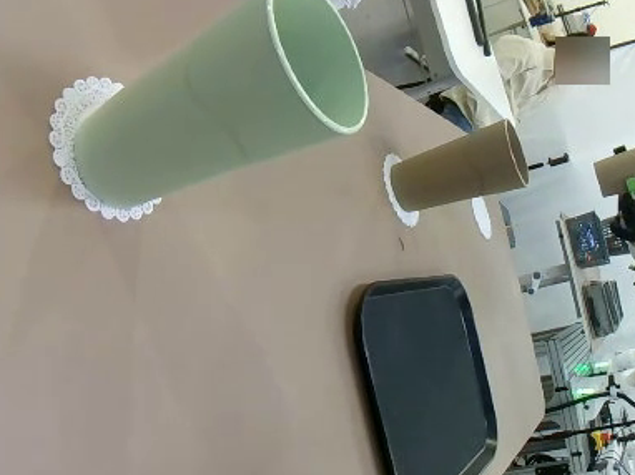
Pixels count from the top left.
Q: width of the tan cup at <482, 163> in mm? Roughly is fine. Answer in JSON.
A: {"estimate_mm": 74}
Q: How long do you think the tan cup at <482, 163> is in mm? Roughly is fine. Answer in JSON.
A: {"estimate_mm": 164}
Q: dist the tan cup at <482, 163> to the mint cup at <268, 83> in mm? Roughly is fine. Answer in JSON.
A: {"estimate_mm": 491}
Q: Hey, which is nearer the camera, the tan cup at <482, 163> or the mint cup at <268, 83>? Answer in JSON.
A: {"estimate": "mint cup"}
